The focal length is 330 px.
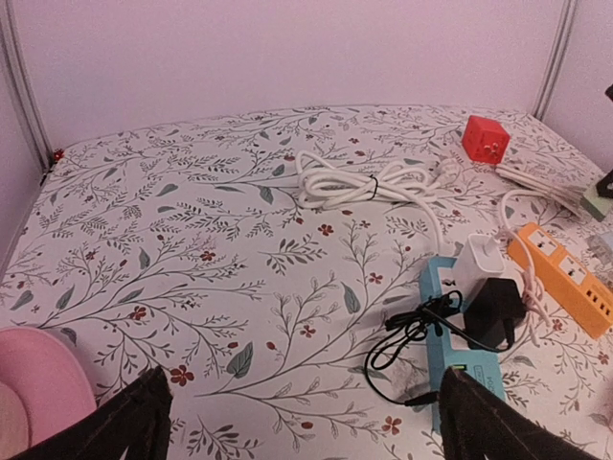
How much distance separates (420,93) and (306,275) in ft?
1.720

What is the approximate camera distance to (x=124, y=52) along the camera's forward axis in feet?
1.396

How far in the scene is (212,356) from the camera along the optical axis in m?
0.241

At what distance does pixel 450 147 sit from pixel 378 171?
177 millimetres

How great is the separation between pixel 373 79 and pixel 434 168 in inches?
9.58

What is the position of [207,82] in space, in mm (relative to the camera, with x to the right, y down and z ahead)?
(-166, -246, 510)

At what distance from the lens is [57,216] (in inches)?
13.79

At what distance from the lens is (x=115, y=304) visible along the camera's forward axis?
26.8 centimetres

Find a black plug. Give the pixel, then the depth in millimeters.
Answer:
(495, 310), 191 millimeters

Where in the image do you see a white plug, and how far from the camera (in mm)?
[488,260], 230 mm

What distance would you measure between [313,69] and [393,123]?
0.175 meters

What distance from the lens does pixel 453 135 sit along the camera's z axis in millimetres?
549

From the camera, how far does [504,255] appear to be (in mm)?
333

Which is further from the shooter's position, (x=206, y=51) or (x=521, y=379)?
(x=206, y=51)

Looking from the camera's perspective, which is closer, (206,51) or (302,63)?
(206,51)

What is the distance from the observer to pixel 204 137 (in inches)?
19.62

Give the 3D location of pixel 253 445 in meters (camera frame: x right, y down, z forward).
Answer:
(-0.035, 0.153, 0.191)

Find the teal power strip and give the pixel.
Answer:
[464, 365]

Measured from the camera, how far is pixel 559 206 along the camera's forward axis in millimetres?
412

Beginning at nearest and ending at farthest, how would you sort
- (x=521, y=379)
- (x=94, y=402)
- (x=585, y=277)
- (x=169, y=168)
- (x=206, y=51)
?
1. (x=94, y=402)
2. (x=521, y=379)
3. (x=585, y=277)
4. (x=169, y=168)
5. (x=206, y=51)
